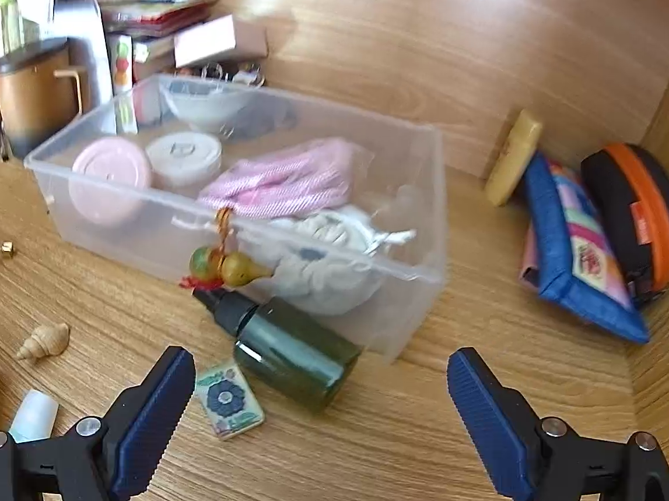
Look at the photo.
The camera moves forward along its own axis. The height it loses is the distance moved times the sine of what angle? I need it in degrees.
approx. 44°
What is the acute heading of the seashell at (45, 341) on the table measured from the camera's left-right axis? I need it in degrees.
approx. 54°
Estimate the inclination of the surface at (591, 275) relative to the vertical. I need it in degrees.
approx. 65°
